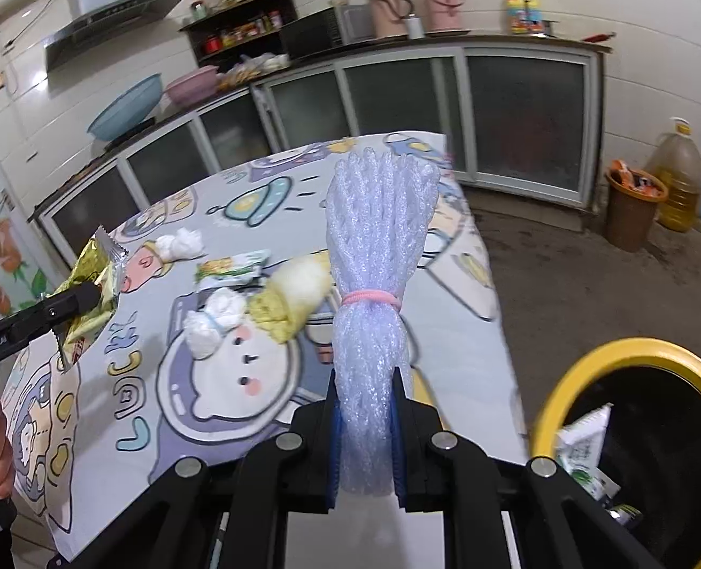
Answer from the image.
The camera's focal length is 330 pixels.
Hey, which is nearer the camera, the spot at column 262, row 427 or the spot at column 330, row 154?
[A] the spot at column 330, row 154
[B] the spot at column 262, row 427

B

I'd like to know the distance between the spot at column 371, row 562 and the spot at column 330, row 154.
[A] 0.319 m
[B] 0.640 m

B

Check whether the distance from the camera to the spot at column 606, row 397 exceeds 0.6 m.
[A] No
[B] Yes

A

